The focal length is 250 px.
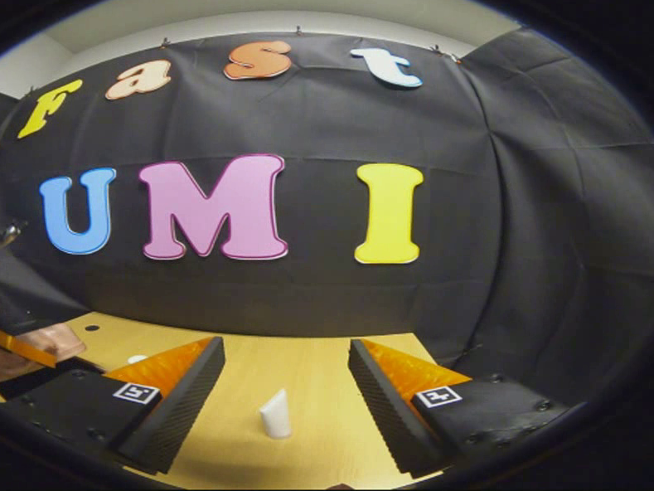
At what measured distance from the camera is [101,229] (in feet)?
1.559

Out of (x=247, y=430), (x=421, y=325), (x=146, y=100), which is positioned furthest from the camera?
(x=421, y=325)

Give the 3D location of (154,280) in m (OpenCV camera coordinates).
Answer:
(-0.455, 0.104, 0.547)

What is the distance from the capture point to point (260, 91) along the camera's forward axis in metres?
0.494

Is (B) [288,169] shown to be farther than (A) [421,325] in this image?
No

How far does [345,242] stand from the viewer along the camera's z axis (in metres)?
0.598

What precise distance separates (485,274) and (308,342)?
0.611 meters

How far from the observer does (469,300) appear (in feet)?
2.296

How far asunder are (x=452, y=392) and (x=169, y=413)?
0.104 metres

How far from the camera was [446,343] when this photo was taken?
730mm

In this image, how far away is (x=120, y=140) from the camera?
438 mm

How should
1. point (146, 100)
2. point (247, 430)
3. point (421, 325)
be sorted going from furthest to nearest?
point (421, 325)
point (146, 100)
point (247, 430)

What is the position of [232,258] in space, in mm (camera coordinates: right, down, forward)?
(-222, 34, 566)

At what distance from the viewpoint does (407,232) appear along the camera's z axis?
0.615 m

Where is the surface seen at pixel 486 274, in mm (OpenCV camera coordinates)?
(543, 96, 687)

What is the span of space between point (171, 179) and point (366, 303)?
613mm

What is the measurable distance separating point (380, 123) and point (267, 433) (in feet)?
2.554

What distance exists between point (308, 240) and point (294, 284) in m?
0.125

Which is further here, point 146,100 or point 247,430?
point 146,100

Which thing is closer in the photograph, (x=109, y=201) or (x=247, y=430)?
(x=247, y=430)

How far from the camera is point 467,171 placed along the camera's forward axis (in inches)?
23.83

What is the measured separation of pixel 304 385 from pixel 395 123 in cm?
73.0

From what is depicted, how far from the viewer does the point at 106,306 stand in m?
0.544
